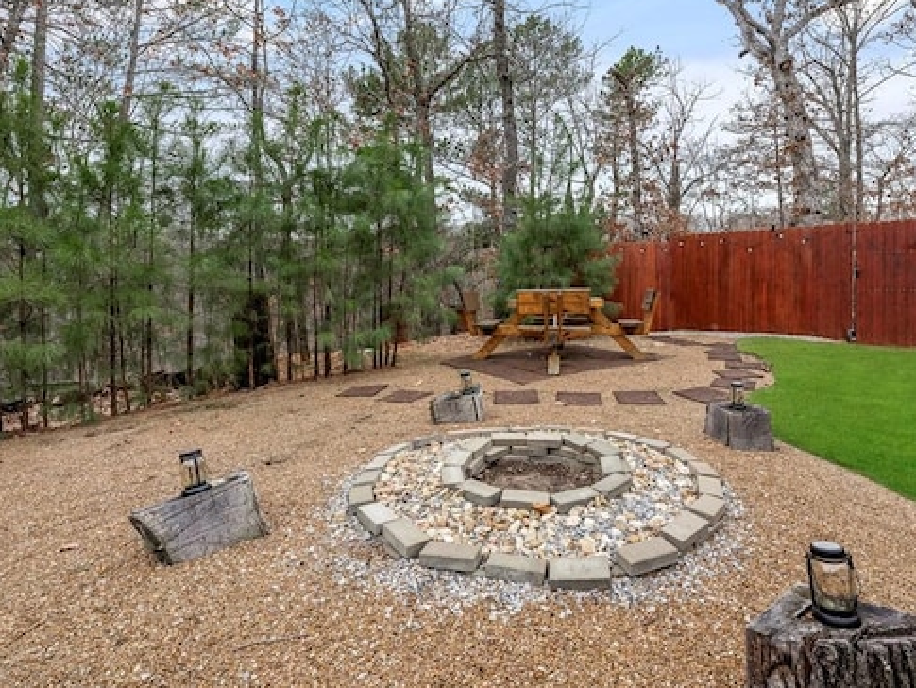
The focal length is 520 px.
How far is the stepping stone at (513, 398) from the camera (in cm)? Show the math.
Edges: (492, 398), (539, 397)
Actual size ≈ 37.5 cm
Size in pixels = √((539 − 492)² + (398 − 397)²) = 47 px
Distance = focal length × actual size ÷ size in pixels = 520 × 37.5 ÷ 47 = 414.9 cm
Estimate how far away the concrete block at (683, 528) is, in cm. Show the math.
Edges: (672, 517), (702, 542)
Actual size ≈ 14.8 cm
Size in pixels = √((702 − 672)² + (542 − 517)²) = 39 px
Distance = focal length × actual size ÷ size in pixels = 520 × 14.8 ÷ 39 = 197.3 cm
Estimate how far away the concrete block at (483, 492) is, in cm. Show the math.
Edges: (461, 486), (500, 500)
Actual size ≈ 17.3 cm
Size in pixels = √((500 − 461)² + (500 − 486)²) = 41 px
Distance = focal length × actual size ÷ size in pixels = 520 × 17.3 ÷ 41 = 219.4 cm
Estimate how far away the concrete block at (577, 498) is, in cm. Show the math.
Edges: (552, 505), (596, 491)
Actual size ≈ 18.5 cm
Size in pixels = √((596 − 552)² + (505 − 491)²) = 46 px
Distance = focal length × actual size ÷ size in pixels = 520 × 18.5 ÷ 46 = 209.1 cm
